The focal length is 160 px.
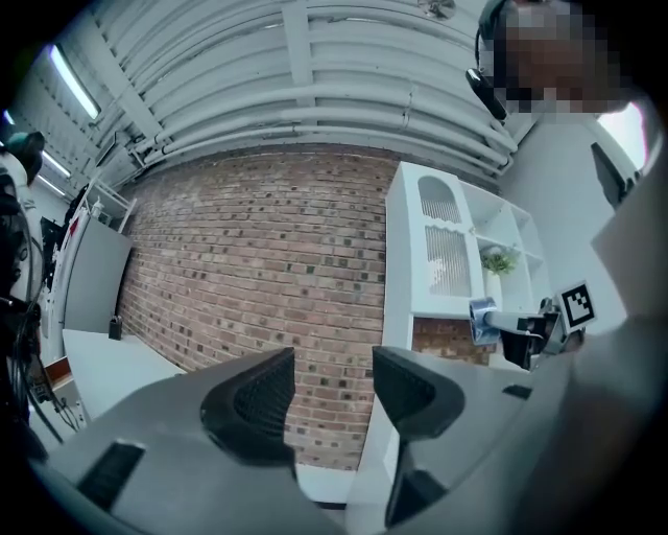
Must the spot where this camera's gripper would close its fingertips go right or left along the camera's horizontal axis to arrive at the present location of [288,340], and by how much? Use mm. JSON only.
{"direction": "left", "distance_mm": 229}

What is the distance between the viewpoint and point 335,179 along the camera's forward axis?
1.004 metres

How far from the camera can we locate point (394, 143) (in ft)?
3.551

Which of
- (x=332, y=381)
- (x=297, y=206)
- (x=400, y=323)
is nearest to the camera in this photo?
(x=400, y=323)

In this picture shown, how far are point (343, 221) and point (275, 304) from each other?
23.67 inches

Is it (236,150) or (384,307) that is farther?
(236,150)

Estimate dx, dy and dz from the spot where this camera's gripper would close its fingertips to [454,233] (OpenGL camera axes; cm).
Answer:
(45.5, 19.0, -40.1)

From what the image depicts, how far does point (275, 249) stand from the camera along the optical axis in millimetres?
853

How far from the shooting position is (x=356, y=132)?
3.233ft

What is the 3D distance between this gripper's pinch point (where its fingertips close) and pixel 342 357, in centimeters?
69.1

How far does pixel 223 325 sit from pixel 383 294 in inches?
34.37

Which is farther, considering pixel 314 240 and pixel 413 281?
pixel 314 240

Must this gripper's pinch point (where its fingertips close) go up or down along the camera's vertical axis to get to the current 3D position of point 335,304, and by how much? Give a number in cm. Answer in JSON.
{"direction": "down", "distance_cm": 12.2}

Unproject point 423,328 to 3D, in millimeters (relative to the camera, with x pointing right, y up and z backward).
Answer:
(462, -308, -723)

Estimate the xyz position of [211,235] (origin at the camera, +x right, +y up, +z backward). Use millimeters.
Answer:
(-823, 226, -893)

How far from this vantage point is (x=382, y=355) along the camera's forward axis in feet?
0.278

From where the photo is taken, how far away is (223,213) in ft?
3.091

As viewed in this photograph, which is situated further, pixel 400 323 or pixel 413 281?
pixel 400 323

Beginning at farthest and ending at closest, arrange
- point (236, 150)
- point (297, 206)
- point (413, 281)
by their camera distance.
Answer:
point (236, 150) → point (297, 206) → point (413, 281)

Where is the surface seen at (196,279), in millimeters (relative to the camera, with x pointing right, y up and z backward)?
(-861, -65, -807)

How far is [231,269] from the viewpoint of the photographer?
82.4cm

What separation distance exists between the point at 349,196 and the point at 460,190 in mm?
631

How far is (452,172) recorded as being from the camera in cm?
106.3

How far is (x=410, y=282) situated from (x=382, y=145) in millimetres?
1295

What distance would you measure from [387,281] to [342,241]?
324mm

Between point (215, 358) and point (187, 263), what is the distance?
65.0 cm

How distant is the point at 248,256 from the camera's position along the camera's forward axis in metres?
0.844
